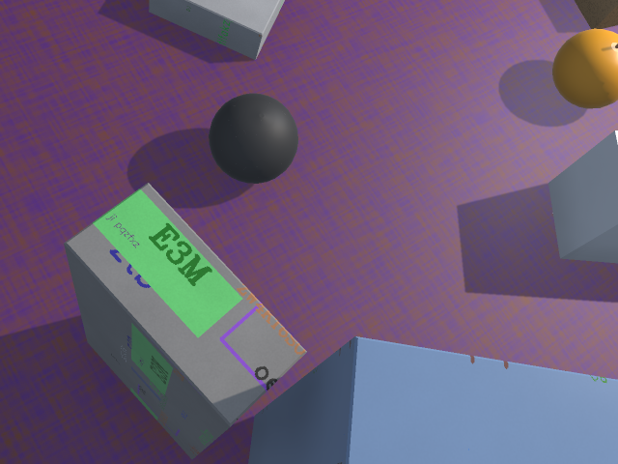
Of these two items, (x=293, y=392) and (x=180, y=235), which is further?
(x=293, y=392)

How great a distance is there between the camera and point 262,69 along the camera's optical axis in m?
0.493

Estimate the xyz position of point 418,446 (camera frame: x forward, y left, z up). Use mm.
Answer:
(213, -34, -66)

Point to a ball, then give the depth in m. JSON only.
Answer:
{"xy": [253, 138], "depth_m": 0.409}

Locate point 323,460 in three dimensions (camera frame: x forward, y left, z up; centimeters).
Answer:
(23.3, -0.5, -7.7)

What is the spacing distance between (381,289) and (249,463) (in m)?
0.139

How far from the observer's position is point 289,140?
0.421 meters

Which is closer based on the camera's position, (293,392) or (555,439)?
(555,439)

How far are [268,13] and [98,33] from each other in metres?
0.117

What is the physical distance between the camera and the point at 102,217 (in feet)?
0.840

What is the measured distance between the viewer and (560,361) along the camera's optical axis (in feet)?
1.518

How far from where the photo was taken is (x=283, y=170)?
43.4 centimetres

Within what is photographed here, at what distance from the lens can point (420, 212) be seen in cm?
48.0

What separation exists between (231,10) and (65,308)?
22.6 cm

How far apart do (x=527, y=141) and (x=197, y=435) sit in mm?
346

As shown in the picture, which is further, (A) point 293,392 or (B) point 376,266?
(B) point 376,266

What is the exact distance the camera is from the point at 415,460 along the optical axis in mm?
211

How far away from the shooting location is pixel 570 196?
1.599 feet
